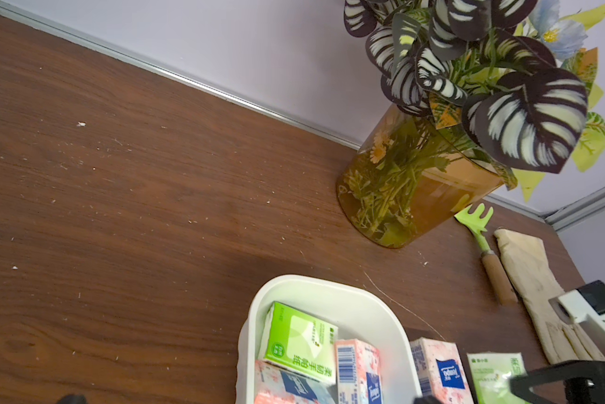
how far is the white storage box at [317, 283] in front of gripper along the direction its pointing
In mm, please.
183mm more.
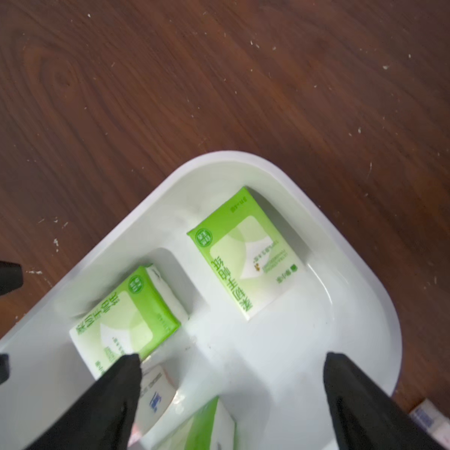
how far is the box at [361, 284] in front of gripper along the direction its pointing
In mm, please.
52mm more.
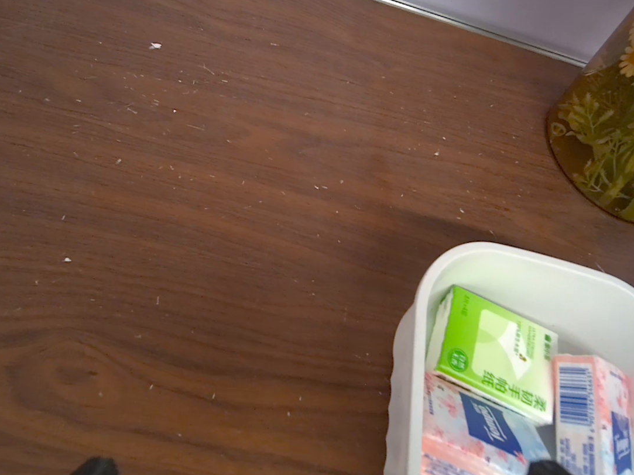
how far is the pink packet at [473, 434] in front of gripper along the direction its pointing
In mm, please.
71mm more.
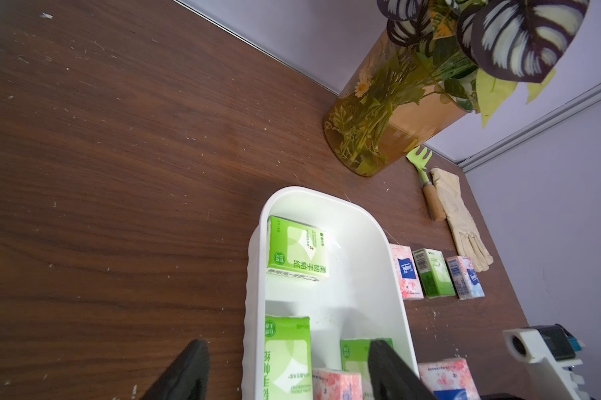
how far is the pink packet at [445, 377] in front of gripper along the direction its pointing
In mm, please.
86mm more.
